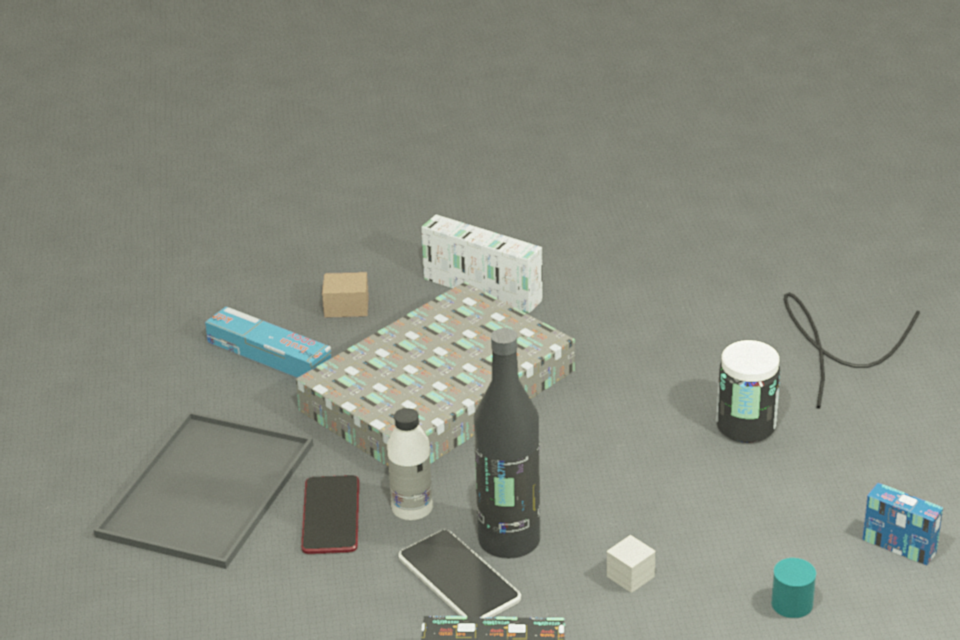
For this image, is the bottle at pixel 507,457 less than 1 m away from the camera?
No
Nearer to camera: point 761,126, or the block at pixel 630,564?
The block at pixel 630,564
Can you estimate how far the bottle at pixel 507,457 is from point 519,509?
About 0.08 m
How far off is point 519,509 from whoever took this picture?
About 2.26 m
